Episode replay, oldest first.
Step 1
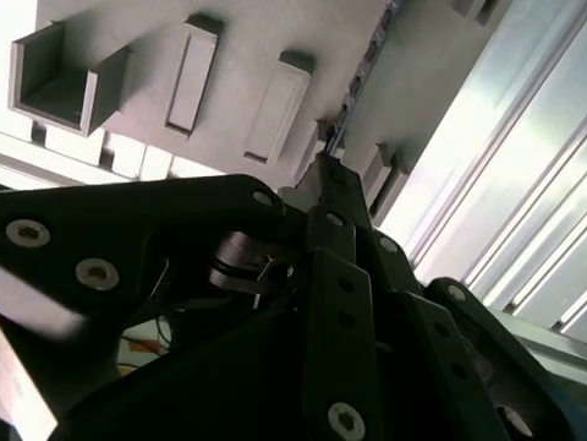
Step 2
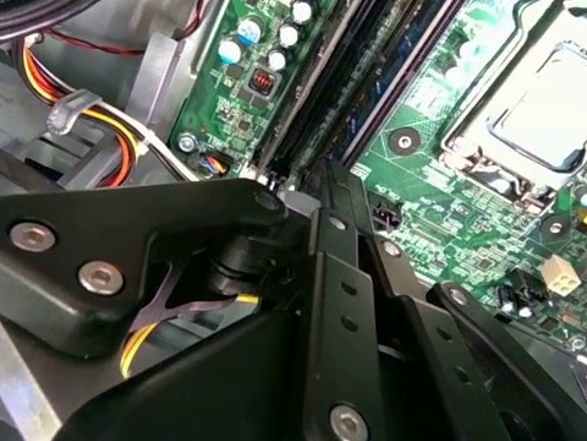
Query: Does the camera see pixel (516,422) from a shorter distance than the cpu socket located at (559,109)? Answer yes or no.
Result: yes
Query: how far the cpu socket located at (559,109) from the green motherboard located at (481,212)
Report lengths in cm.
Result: 5 cm
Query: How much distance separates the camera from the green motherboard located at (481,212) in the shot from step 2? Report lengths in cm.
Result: 20 cm
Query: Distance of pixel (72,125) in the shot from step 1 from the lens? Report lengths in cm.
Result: 22 cm
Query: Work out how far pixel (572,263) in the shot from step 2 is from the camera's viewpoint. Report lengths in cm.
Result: 21 cm
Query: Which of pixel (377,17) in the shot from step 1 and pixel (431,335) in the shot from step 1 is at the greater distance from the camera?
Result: pixel (377,17) in the shot from step 1
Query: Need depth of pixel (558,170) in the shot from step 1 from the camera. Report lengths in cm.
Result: 27 cm
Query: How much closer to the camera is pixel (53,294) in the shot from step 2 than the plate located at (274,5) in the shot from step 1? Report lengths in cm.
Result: 15 cm
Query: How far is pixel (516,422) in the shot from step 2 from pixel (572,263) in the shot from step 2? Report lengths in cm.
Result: 14 cm
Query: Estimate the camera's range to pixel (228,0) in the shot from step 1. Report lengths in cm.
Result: 23 cm
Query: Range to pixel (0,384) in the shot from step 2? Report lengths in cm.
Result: 8 cm
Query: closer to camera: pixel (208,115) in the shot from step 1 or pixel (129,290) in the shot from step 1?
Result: pixel (129,290) in the shot from step 1
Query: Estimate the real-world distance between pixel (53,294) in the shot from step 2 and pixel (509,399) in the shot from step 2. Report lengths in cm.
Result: 9 cm
